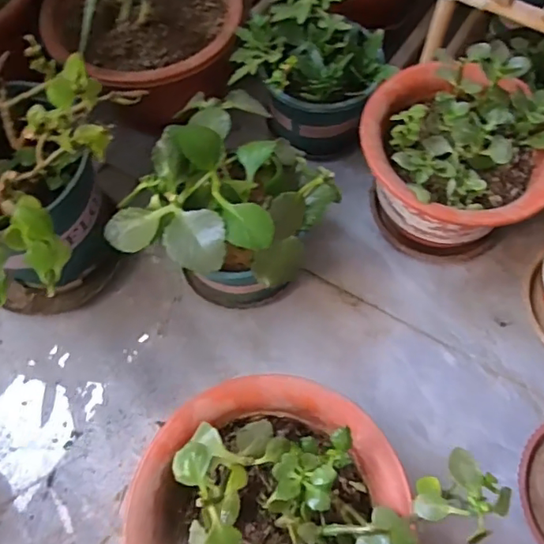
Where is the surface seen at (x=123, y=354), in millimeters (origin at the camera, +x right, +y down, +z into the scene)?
(-159, 88, 586)

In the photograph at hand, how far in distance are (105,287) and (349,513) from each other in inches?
14.26

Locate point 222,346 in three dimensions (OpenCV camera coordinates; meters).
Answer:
(-0.053, 0.079, 0.582)

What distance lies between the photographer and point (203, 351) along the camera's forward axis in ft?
1.91

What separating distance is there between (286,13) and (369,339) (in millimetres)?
371

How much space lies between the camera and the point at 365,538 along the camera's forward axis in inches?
14.18

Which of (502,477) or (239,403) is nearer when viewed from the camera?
(239,403)

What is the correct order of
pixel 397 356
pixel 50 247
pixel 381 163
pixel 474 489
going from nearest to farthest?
1. pixel 474 489
2. pixel 50 247
3. pixel 381 163
4. pixel 397 356

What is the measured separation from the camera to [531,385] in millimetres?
559

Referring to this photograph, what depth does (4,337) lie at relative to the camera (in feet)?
1.93

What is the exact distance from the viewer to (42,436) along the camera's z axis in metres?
0.55

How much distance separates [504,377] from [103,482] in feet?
1.37

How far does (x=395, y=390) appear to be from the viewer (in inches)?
22.21

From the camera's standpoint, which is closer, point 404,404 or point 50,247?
point 50,247

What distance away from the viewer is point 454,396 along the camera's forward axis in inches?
21.82

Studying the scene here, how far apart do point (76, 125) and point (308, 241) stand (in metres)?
0.28

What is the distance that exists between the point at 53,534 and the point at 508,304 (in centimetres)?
51.4

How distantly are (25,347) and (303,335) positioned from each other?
0.973 ft

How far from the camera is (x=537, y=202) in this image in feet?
1.60

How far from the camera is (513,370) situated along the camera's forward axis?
56.8 cm

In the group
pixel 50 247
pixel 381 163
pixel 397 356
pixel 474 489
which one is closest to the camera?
pixel 474 489

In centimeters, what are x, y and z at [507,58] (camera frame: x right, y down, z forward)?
(22.2, -20.1, 49.8)

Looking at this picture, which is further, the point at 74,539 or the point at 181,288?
the point at 181,288
